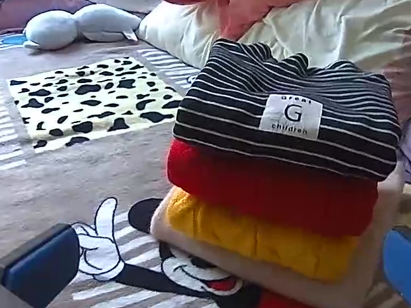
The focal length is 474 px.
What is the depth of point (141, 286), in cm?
44.4
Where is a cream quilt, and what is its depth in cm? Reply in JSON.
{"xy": [357, 4], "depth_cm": 75.0}
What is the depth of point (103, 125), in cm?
70.2
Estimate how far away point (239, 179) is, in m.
0.404
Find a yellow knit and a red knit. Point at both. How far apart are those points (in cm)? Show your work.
Yellow knit: at (262, 239), depth: about 42.1 cm
Red knit: at (269, 194), depth: about 40.0 cm
Difference across the image: about 4.5 cm
Depth difference = 42.1 - 40.0 = 2.1 cm
Total distance = sqrt(difference across the image^2 + depth difference^2) = sqrt(4.5^2 + 2.1^2) = 5.0 cm
